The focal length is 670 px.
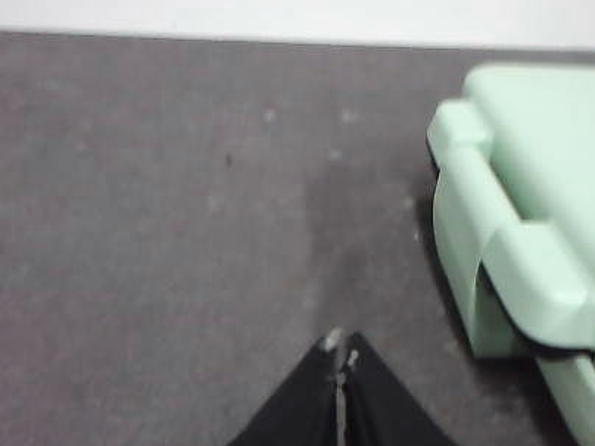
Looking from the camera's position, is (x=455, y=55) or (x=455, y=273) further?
(x=455, y=55)

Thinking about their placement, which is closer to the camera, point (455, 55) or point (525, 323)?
point (525, 323)

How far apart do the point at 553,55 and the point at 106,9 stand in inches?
18.34

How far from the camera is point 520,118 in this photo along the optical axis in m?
0.326

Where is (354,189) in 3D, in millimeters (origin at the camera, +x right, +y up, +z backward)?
(37, 22, -436)

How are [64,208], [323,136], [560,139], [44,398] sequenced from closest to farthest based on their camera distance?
[44,398] < [560,139] < [64,208] < [323,136]

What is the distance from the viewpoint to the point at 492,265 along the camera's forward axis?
0.257 metres

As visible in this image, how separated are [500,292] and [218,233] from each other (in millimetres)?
185

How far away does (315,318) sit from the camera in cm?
32.7

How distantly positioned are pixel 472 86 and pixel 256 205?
147 millimetres

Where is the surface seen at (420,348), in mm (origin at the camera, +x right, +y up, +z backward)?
(57, -58, -311)

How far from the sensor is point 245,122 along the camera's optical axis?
516mm

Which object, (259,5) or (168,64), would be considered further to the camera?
(259,5)

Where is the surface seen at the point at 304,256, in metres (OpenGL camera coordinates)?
(0.004, -0.019, -0.370)

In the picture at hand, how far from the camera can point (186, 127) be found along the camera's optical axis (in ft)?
1.664

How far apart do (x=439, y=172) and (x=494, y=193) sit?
5.7cm

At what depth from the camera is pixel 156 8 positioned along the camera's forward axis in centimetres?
67.9

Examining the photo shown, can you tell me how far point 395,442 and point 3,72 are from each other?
588 millimetres

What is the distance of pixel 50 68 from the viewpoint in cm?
60.2

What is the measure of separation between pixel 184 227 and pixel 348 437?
28.4 cm

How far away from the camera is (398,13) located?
2.276 ft

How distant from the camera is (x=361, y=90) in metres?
0.583

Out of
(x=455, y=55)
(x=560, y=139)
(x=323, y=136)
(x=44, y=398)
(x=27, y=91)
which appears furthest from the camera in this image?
(x=455, y=55)
